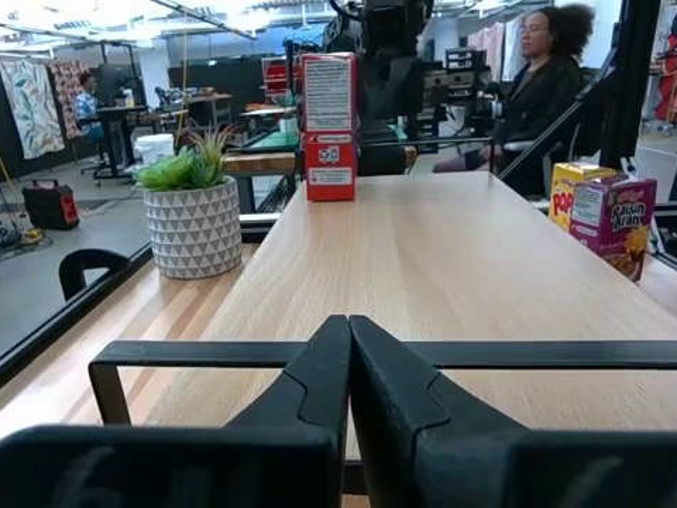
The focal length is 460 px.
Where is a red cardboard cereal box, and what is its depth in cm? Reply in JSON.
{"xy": [612, 210], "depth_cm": 49.7}
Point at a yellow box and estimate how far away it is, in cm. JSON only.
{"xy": [566, 168], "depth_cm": 60.0}
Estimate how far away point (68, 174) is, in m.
6.166
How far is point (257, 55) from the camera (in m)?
4.686
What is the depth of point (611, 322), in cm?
18.6
